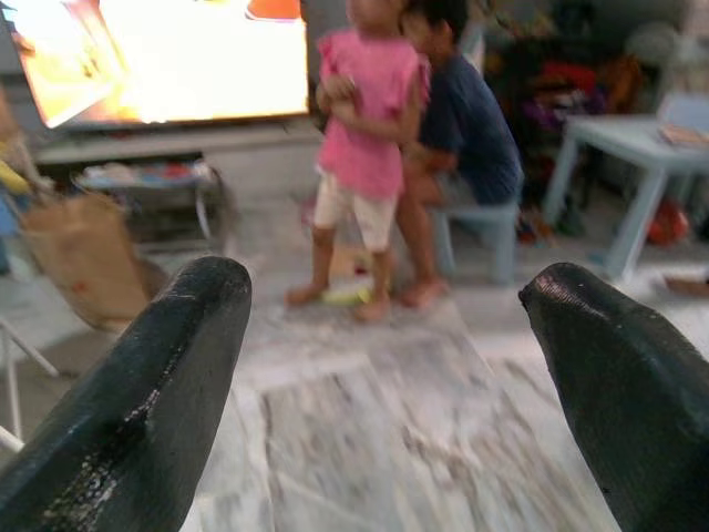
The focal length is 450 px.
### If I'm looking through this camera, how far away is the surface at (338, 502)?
92.0 cm.

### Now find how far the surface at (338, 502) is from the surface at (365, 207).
70.4 cm.

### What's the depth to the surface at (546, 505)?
92.6 cm.

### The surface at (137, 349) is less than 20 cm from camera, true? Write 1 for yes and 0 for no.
1

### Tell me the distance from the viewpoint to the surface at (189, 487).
7.7 cm.

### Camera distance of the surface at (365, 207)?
121.2 cm.

